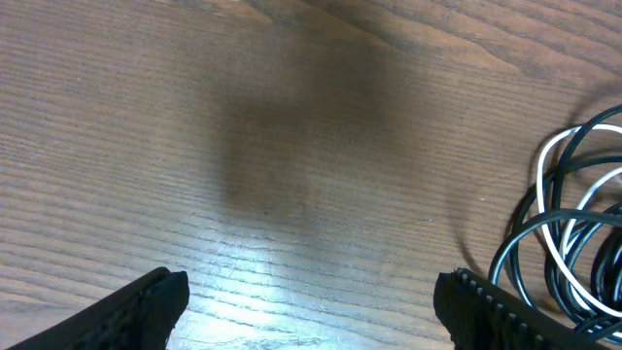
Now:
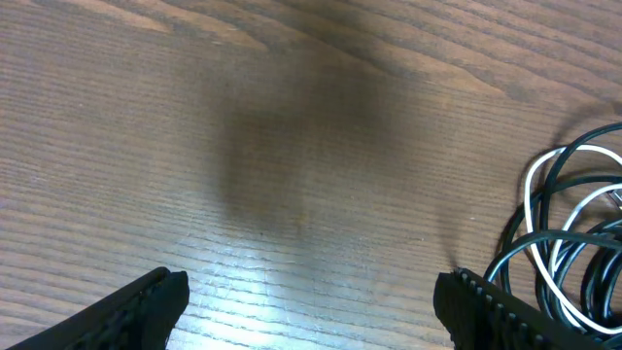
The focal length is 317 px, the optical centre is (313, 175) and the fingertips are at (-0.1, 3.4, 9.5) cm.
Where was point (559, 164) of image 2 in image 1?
[573, 144]
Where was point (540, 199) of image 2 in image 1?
[553, 180]
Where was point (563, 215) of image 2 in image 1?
[576, 197]
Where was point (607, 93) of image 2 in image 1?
out of view
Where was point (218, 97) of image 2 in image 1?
[220, 72]
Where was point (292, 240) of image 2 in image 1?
[297, 220]
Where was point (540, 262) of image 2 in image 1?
[551, 244]
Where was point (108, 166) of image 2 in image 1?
[108, 143]
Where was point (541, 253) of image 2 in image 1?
[552, 234]
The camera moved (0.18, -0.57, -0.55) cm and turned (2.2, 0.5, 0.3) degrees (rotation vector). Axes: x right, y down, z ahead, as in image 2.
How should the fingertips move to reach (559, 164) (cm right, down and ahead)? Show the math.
In image 1: (573, 144)
Lens distortion: small
With the camera's turn undone = (573, 144) rotated by (-2.2, -0.5, -0.3) degrees = (567, 155)
Parallax in y = 155 - 164 = -9 px, too small to triangulate
Depth ≈ 20.2 cm
Right of the camera ≈ 15.9 cm
Down from the camera ≈ -0.7 cm
Offset = (right, down, depth) - fingertips = (15.9, -0.7, 20.2) - (-0.1, 3.4, 9.5) = (16.0, -4.1, 10.7) cm
Would the fingertips close on that exact spot? no
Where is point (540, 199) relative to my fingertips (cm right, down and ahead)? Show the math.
In image 1: (553, 180)
Lens distortion: small
With the camera's turn undone = (553, 180) rotated by (-2.2, -0.5, -0.3) degrees = (549, 191)
Parallax in x = 549 - 540 = 9 px, too small to triangulate
Depth ≈ 20.9 cm
Right of the camera ≈ 15.2 cm
Down from the camera ≈ 1.6 cm
Offset = (right, down, depth) - fingertips = (15.2, 1.6, 20.9) - (-0.1, 3.4, 9.5) = (15.3, -1.8, 11.4) cm
Would the fingertips close on that exact spot? no
